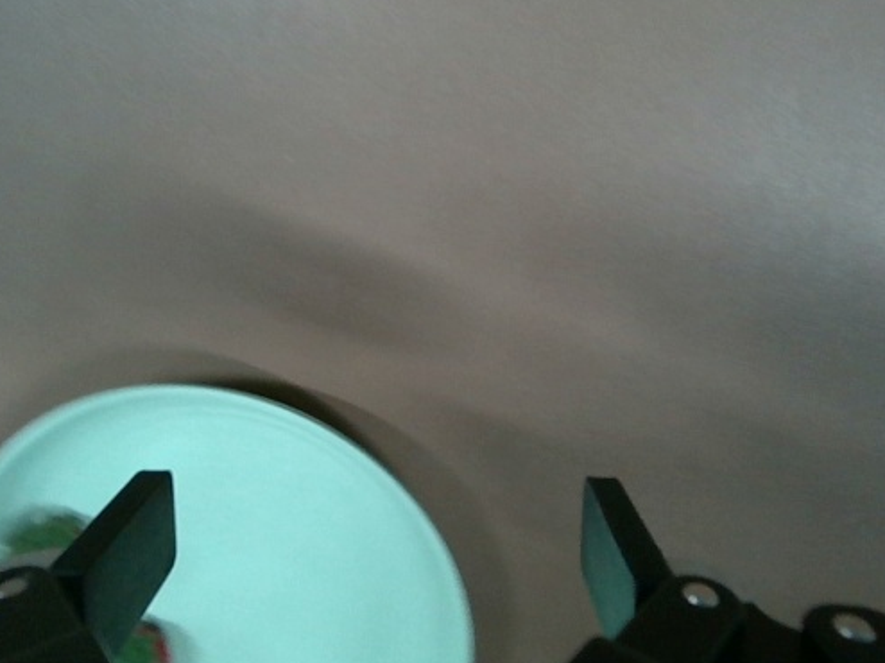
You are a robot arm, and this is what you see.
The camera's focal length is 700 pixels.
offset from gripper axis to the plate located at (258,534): 5.4 cm left and 5.7 cm down
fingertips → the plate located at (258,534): 12.8 cm
